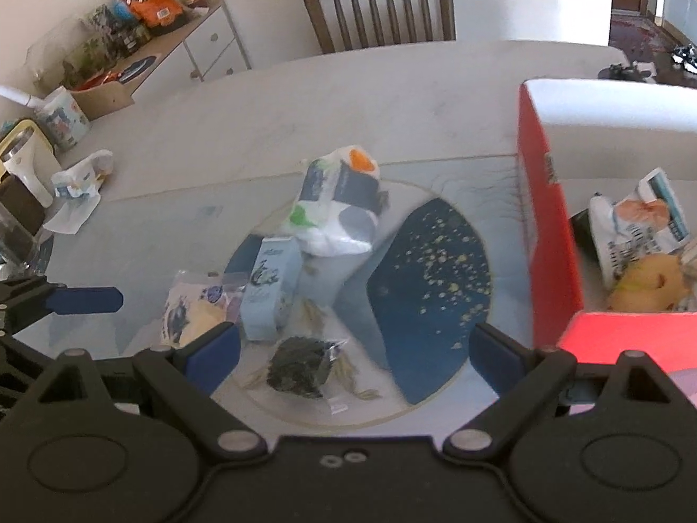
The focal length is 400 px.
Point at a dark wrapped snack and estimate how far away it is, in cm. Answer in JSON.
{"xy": [299, 366], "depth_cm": 26.3}
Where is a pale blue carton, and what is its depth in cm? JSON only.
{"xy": [271, 290], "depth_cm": 30.4}
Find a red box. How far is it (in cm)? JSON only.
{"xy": [550, 245], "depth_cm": 22.1}
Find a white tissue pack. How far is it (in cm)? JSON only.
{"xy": [336, 205], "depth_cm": 33.3}
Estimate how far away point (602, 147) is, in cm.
30.9
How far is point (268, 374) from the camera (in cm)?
26.9
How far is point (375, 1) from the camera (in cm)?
108.0
